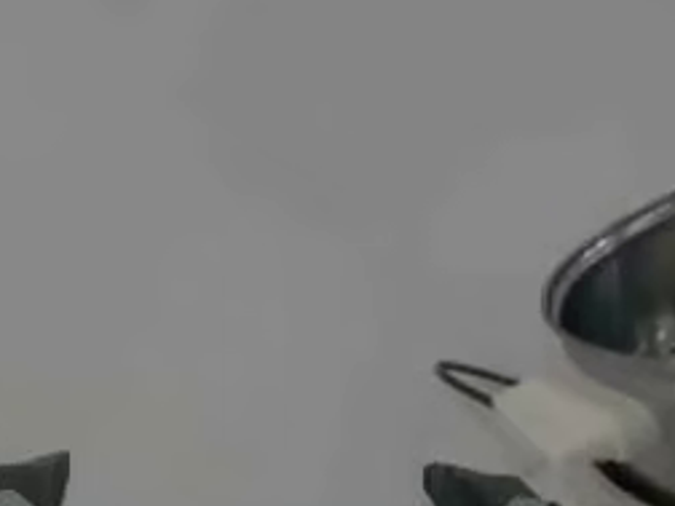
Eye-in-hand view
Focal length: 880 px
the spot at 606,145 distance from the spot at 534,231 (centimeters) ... 8.3
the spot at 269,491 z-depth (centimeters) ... 68.5
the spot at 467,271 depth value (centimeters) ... 69.2
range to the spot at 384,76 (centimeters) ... 65.3
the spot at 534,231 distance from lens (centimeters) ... 70.0
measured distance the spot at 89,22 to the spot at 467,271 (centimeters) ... 33.5
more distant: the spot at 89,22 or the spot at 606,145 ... spot at 606,145
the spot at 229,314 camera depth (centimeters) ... 65.6
